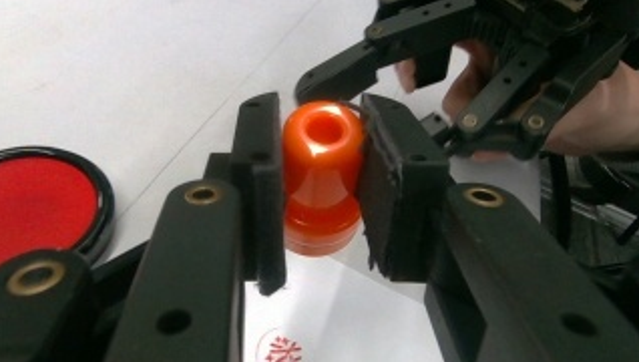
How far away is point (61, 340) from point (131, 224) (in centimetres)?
15.2

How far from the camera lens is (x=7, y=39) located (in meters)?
0.24

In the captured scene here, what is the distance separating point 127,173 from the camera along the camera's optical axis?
0.677ft

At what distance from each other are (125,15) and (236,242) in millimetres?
283

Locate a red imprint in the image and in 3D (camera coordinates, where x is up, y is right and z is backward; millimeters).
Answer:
[286,356], at (-70, -13, -173)

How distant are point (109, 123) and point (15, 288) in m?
0.19

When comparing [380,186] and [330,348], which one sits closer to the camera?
[380,186]

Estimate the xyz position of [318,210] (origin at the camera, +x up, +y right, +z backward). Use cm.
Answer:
(-0.7, 0.0, -10.0)

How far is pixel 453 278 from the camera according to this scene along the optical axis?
0.07 metres

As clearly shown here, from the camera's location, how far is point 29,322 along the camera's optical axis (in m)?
0.05

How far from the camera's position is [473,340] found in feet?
0.23

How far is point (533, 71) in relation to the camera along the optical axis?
0.17 m

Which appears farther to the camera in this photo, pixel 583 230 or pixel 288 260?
pixel 583 230

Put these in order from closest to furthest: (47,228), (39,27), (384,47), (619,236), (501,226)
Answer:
1. (501,226)
2. (47,228)
3. (384,47)
4. (39,27)
5. (619,236)

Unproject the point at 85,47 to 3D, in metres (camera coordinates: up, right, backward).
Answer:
(0.082, -0.144, -0.255)

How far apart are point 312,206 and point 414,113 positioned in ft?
0.72

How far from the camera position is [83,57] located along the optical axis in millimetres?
250

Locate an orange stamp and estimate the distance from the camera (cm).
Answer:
(324, 137), 9.4 cm

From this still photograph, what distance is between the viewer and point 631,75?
23.0 centimetres
